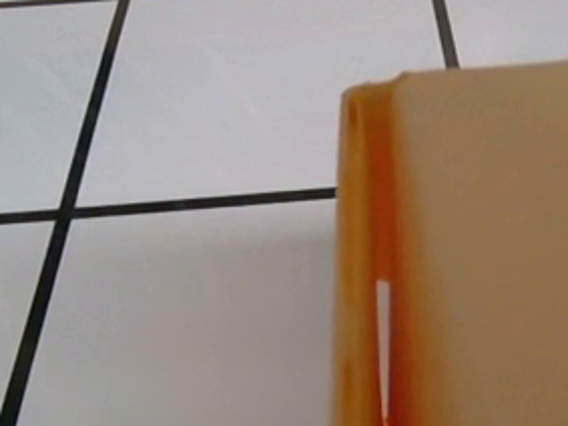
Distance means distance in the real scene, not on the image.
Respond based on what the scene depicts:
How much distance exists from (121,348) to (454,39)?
0.132 meters

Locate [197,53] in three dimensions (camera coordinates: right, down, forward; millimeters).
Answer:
(-24, -46, 243)

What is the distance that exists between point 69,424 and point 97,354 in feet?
0.054

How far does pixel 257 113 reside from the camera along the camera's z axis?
0.719 ft

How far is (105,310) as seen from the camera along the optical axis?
6.91 inches

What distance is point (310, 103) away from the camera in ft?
0.719

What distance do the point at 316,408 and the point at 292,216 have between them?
54 millimetres

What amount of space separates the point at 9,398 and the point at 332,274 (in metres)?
0.070

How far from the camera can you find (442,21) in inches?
9.47

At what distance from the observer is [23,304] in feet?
0.591

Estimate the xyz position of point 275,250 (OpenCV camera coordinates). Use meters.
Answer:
(-0.001, 0.009, 0.182)

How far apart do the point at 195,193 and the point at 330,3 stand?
9.0cm

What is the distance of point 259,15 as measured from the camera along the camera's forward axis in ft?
0.835

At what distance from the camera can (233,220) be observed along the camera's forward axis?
0.190 metres

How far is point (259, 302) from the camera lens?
0.171 metres

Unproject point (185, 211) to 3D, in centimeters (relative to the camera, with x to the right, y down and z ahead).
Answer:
(-2.3, 0.0, 19.4)

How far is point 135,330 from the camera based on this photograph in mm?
170
